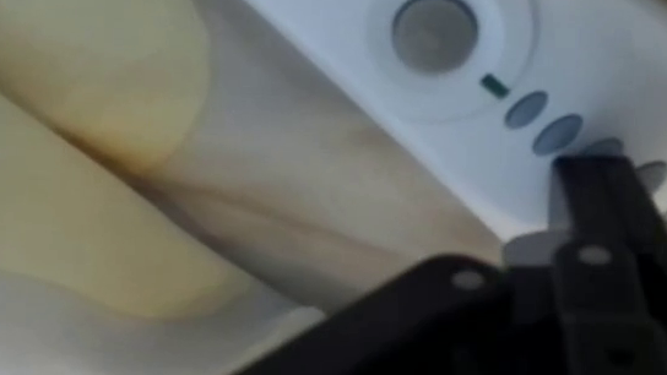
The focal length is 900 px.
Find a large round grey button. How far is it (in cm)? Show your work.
Location: (435, 32)
Opposite edges: (391, 34), (477, 34)
Apparent span = 477 - 391 = 86 px
Actual span ≈ 1.5 cm
Depth = focal length × actual span / apparent span = 900 × 1.5 / 86 = 15.7 cm
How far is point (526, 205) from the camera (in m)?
0.178
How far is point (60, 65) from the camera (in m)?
0.175
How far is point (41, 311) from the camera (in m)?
0.166
